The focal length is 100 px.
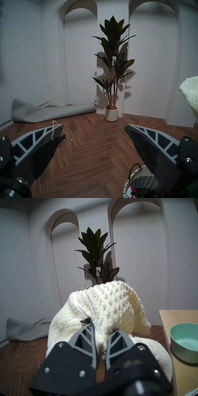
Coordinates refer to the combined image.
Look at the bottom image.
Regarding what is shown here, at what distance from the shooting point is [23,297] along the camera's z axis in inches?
73.49

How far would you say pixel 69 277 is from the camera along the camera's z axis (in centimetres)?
204.2

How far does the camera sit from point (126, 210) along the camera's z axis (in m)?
1.393

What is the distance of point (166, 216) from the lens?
107.8 centimetres

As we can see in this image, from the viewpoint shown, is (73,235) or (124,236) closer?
(124,236)

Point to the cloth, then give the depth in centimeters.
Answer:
(106, 303), 11.3 centimeters

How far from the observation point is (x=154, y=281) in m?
1.513

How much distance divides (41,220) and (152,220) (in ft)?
6.633

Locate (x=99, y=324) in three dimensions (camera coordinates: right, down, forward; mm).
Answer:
(0, 28, 100)

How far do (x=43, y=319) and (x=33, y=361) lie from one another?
4.387 ft

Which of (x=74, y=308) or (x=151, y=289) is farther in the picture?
(x=151, y=289)

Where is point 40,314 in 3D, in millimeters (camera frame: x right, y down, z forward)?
(-1343, 394, 2258)

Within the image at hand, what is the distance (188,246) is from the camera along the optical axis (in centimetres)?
106.9

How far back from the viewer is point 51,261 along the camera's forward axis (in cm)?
201.5

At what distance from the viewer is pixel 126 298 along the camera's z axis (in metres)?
0.125

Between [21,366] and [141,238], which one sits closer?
[21,366]

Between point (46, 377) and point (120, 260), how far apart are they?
174.6 cm

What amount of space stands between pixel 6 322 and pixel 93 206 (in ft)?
7.829
